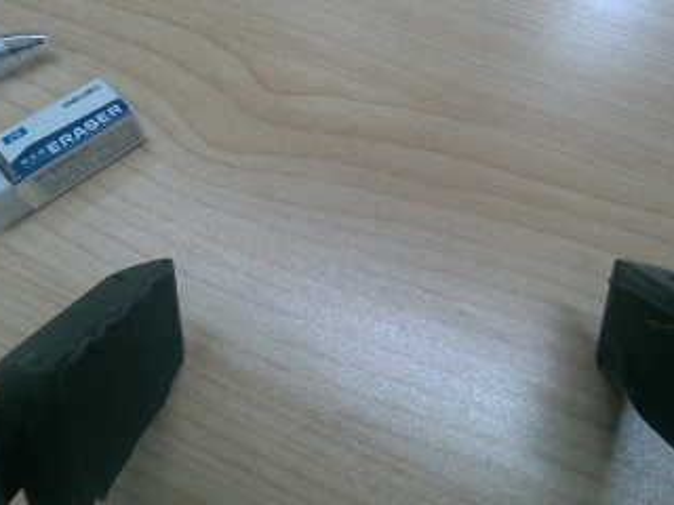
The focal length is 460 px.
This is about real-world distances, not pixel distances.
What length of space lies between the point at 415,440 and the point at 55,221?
3.99 inches

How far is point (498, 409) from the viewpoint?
0.309 ft

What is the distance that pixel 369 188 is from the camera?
0.119 metres

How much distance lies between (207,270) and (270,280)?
0.016 m

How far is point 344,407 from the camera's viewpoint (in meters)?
0.095

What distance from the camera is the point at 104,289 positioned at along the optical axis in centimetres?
7.5

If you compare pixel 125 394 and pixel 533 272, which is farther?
pixel 533 272

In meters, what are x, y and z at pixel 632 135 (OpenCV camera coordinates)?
(0.082, -0.033, 0.124)

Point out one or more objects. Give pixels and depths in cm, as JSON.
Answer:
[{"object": "eraser", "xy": [45, 158], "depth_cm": 11.3}]

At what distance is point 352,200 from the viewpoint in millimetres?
117

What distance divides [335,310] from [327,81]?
0.072 m

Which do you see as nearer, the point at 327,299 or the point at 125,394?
the point at 125,394

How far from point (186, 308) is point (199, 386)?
18mm

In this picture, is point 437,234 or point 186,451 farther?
point 437,234

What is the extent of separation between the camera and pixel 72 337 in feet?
0.200

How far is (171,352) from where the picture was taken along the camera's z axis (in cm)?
8.4

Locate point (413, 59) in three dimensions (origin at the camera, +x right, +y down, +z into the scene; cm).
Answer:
(2.4, -5.9, 14.0)

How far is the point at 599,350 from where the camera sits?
3.76 inches
